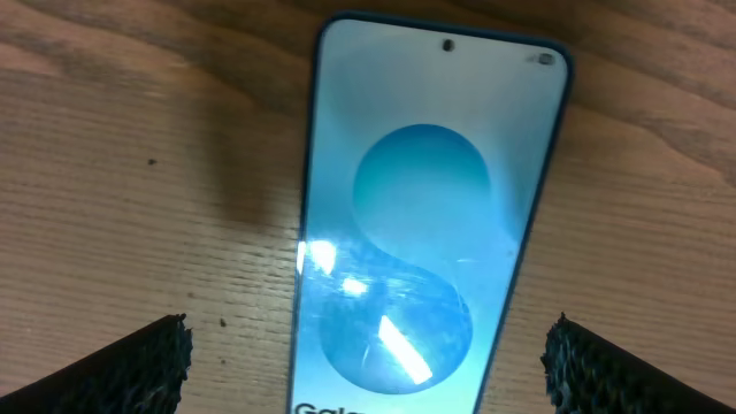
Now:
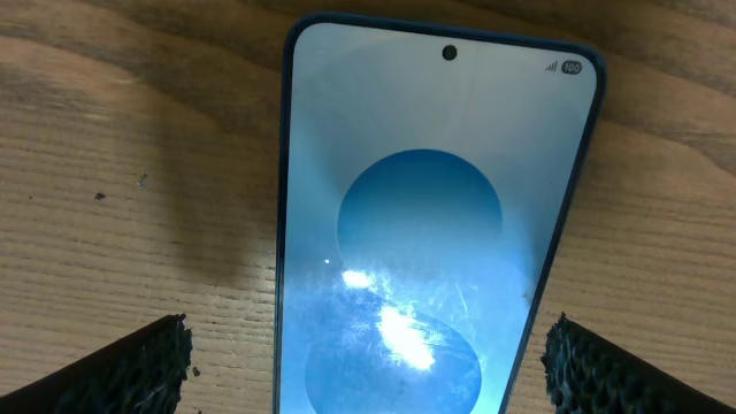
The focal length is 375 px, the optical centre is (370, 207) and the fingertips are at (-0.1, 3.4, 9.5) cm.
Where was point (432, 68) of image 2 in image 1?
[434, 58]
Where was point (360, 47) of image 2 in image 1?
[375, 40]
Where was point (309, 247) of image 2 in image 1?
[329, 212]
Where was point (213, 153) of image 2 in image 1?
[250, 127]
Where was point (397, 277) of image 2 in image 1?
[400, 238]
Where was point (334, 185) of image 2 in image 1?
[350, 154]
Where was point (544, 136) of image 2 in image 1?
[524, 116]
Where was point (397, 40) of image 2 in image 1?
[405, 35]
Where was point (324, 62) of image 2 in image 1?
[346, 52]
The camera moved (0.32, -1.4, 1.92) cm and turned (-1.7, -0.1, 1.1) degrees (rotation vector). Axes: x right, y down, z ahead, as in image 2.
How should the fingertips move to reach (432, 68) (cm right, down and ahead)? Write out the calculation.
In image 1: (434, 58)
Lens distortion: small
Corrected for the turn = (434, 58) rotated by (1.7, 0.1, -1.1) degrees = (432, 44)
Parallax in y = 44 - 68 = -24 px
Pixels from centre = 44 - 207 = -163 px
Depth = (focal length * move down - pixels from centre * move ahead) / parallax = (375 * (-1.4) - (-163) * 1.92) / (-24) = (-525 - (-312.96)) / (-24) = -212.04 / (-24) = 8.8 cm
Right of the camera = (x - centre x) * depth / focal length = (432 - 370) * 8.8 / 375 = 1.5 cm
Down from the camera = (y - centre y) * depth / focal length = (68 - 207) * 8.8 / 375 = -3.3 cm
Offset = (right, down, depth) - fingertips = (1.5, -3.3, 8.8) - (-0.1, 3.4, 9.5) = (1.6, -6.7, -0.7) cm
Between the fingers? no
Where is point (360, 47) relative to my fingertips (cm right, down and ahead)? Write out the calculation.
In image 1: (375, 40)
Lens distortion: small
Corrected for the turn = (375, 40) rotated by (1.7, 0.1, -1.1) degrees = (372, 26)
Parallax in y = 26 - 47 = -21 px
Pixels from centre = 26 - 207 = -181 px
Depth = (focal length * move down - pixels from centre * move ahead) / parallax = (375 * (-1.4) - (-181) * 1.92) / (-21) = (-525 - (-347.52)) / (-21) = -177.48 / (-21) = 8.5 cm
Right of the camera = (x - centre x) * depth / focal length = (360 - 370) * 8.5 / 375 = -0.2 cm
Down from the camera = (y - centre y) * depth / focal length = (47 - 207) * 8.5 / 375 = -3.6 cm
Offset = (right, down, depth) - fingertips = (-0.2, -3.6, 8.5) - (-0.1, 3.4, 9.5) = (-0.1, -7.0, -1.0) cm
Between the fingers? no
